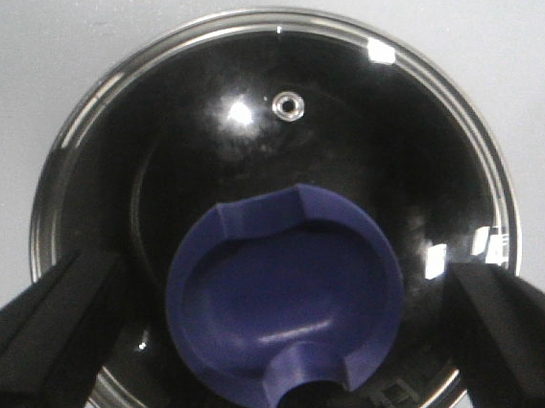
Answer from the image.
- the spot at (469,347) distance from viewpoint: 9.1 centimeters
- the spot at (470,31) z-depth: 24.8 centimeters
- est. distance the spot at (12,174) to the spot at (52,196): 11.2 centimeters
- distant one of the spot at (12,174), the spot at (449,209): The spot at (12,174)
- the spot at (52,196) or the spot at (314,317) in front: The spot at (314,317)
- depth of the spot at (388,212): 24.0 centimeters
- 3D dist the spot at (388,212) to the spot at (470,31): 10.8 centimeters
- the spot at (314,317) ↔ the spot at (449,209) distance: 9.2 centimeters
